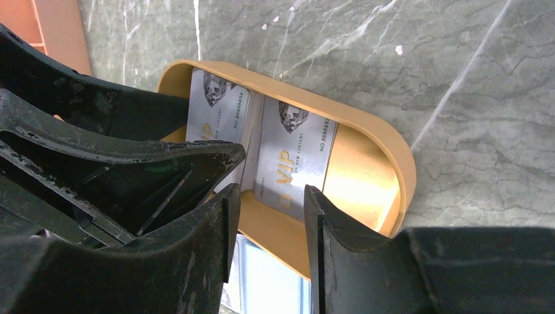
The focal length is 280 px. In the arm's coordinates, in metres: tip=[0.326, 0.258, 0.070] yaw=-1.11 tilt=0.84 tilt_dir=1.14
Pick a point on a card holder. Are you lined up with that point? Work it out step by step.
Card holder: pixel (370, 173)
Where the gripper would land, going straight down: (318, 167)
Error right in the picture ~ 0.034 m
Error up in the picture ~ 0.001 m
Picture right, in the arm's axes = (cos(yaw), sin(yaw)) = (cos(-1.11), sin(-1.11)) = (0.445, -0.896)
Picture up, in the arm's axes = (-sin(yaw), cos(yaw)) = (0.896, 0.445)
Move = error right * picture right + error up * picture up = 0.034 * (0.445, -0.896) + 0.001 * (0.896, 0.445) = (0.016, -0.030) m
Goal = tip + move = (0.326, 0.258) + (0.016, -0.030) = (0.342, 0.228) m
Distance to move = sqrt(0.016**2 + (-0.030)**2) = 0.034 m
Lined up (within 0.02 m)? 0.034 >= 0.02, so no
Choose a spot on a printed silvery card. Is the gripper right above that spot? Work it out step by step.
Printed silvery card: pixel (297, 131)
Where the gripper would land, going straight down: (318, 167)
Error right in the picture ~ -0.015 m
Error up in the picture ~ 0.023 m
Picture right, in the arm's axes = (cos(yaw), sin(yaw)) = (cos(-1.11), sin(-1.11)) = (0.445, -0.896)
Picture up, in the arm's axes = (-sin(yaw), cos(yaw)) = (0.896, 0.445)
Move = error right * picture right + error up * picture up = -0.015 * (0.445, -0.896) + 0.023 * (0.896, 0.445) = (0.014, 0.024) m
Goal = tip + move = (0.326, 0.258) + (0.014, 0.024) = (0.340, 0.282) m
Distance to move = sqrt(0.014**2 + 0.024**2) = 0.028 m
Lined up (within 0.02 m)? 0.028 >= 0.02, so no
